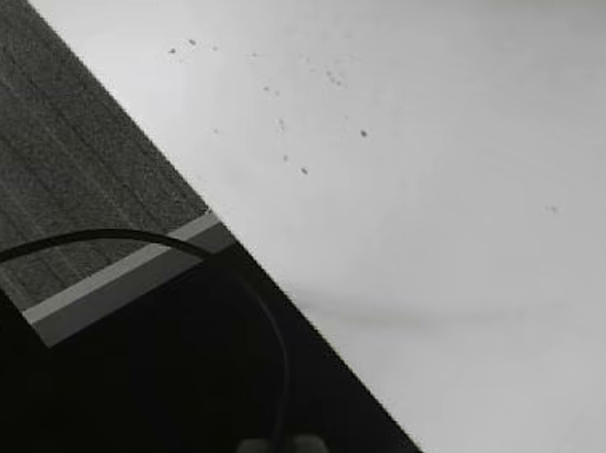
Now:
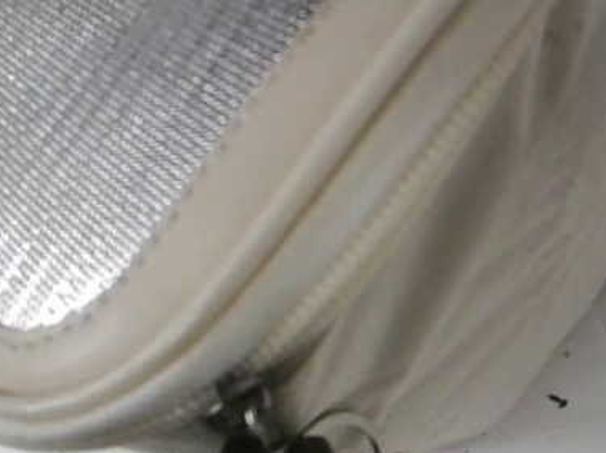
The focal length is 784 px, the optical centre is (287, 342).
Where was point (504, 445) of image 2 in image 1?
out of view
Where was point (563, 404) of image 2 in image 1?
out of view
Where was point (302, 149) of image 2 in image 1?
out of view
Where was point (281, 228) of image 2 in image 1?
out of view
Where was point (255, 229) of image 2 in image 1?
out of view
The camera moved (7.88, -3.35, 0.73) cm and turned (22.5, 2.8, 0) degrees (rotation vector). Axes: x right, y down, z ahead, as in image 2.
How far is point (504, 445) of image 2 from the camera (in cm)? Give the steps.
Match in image 1: out of view, so can't triangulate
Depth by eye ≈ 20.7 cm
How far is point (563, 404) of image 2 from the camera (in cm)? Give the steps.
Match in image 1: out of view, so can't triangulate
Depth by eye ≈ 20.3 cm
